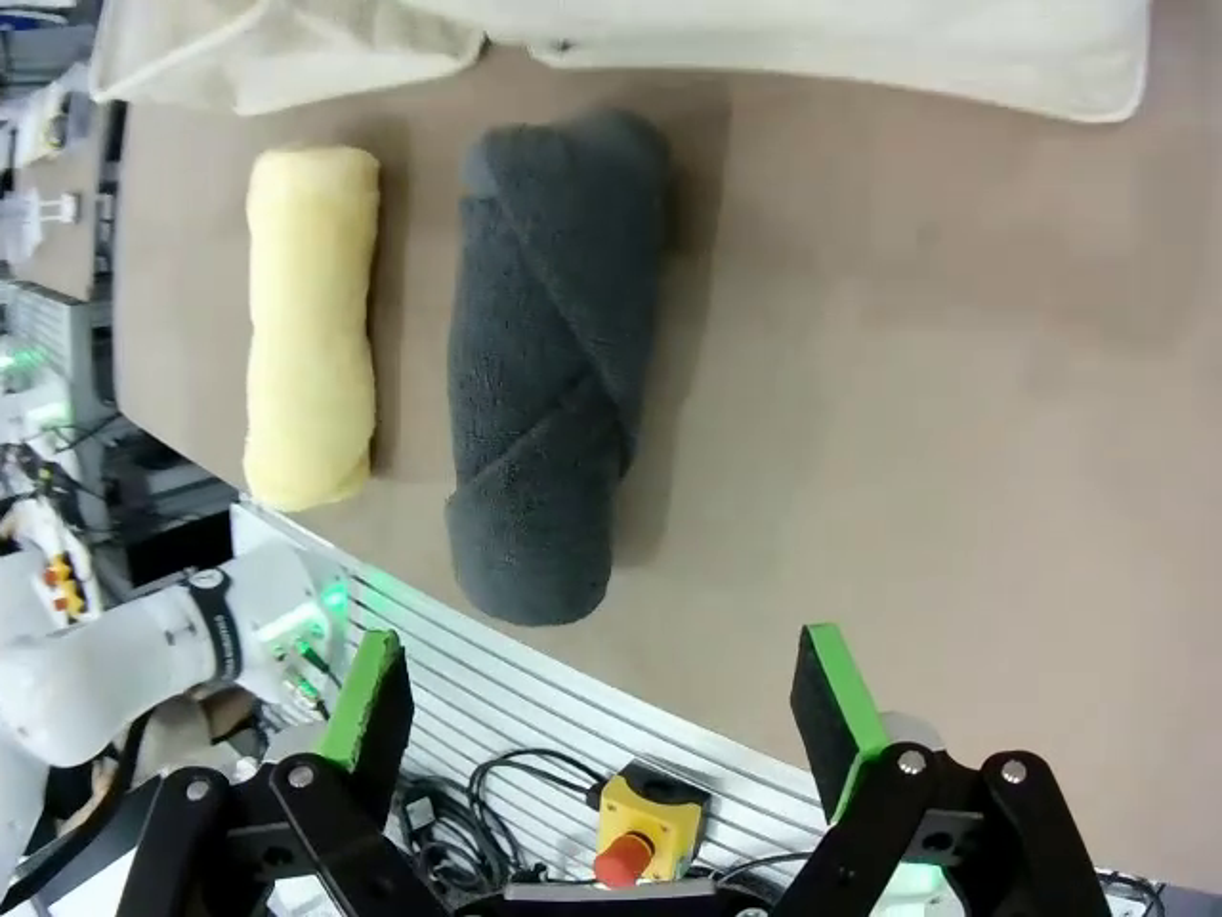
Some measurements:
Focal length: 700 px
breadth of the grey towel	81 millimeters
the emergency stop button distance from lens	495 millimeters
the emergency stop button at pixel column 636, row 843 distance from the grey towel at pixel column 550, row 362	407 millimeters
